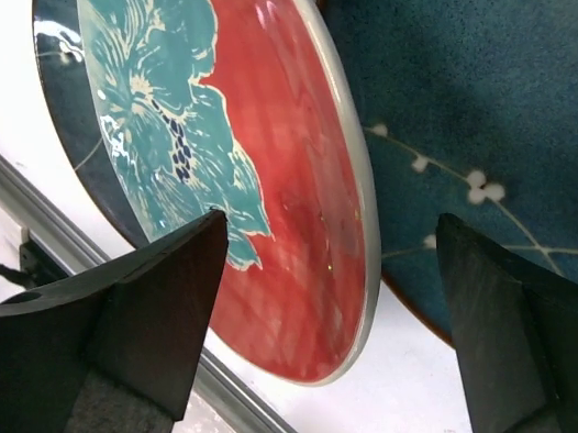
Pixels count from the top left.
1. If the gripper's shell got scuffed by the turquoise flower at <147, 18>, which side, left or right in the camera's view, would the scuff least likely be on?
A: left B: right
B
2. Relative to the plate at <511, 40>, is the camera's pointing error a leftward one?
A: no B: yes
B
